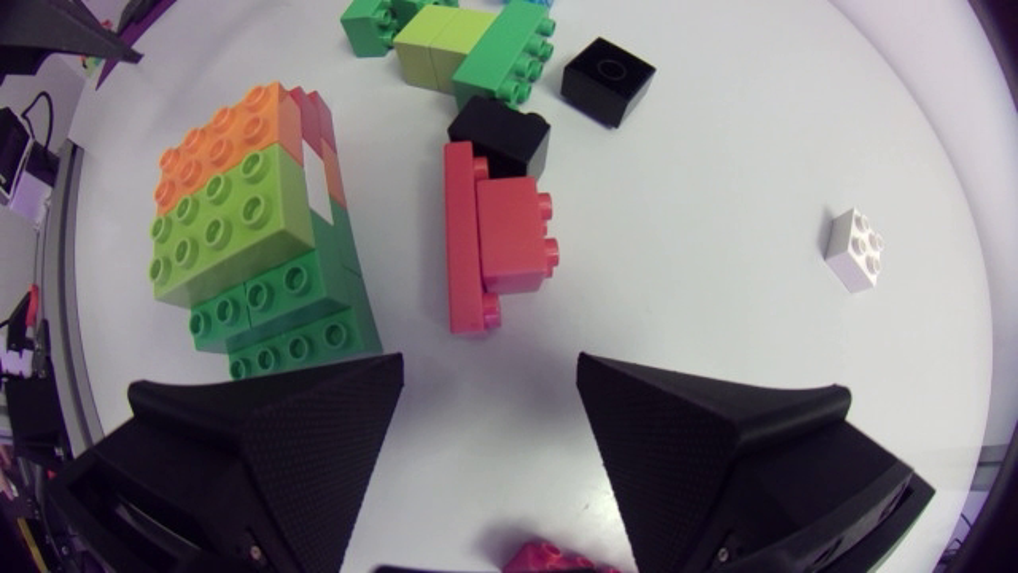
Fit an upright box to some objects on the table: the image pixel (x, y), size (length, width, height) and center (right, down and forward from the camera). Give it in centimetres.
- black toy brick: [605, 81]; [3.6, 3.2, 2.3]; [4.5, -8.7, 14.0] cm

